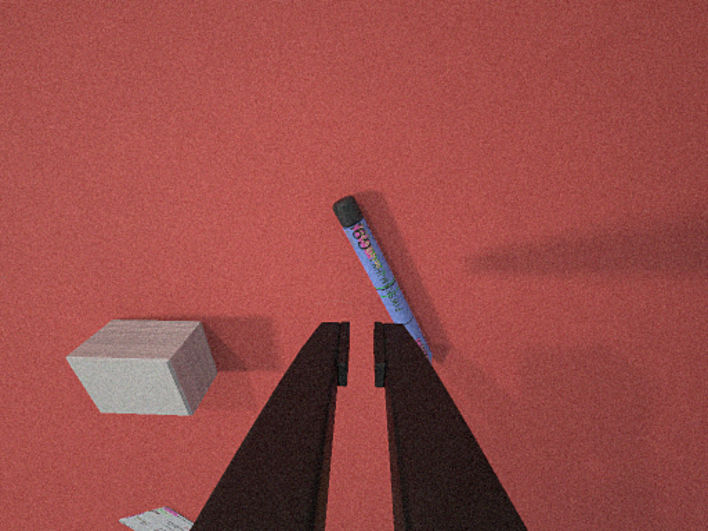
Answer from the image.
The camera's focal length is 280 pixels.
[INFO] sideways alignment to the spot at pixel [669, 241] (millimeters; positive means right): 107
[INFO] the block at [145, 367] lateral offset from jaws (millimeters; positive means right): -79
[INFO] the pen at [378, 267] lateral position vs fingertips (millimeters; positive means right): 5
[INFO] lateral correction for the spot at pixel [263, 234]: left
[INFO] camera-to-pen at [378, 267] distance (millimeters): 100
[INFO] required vertical fingertip shift to the block at [145, 367], wrist frame (millimeters; count down as positive): 28
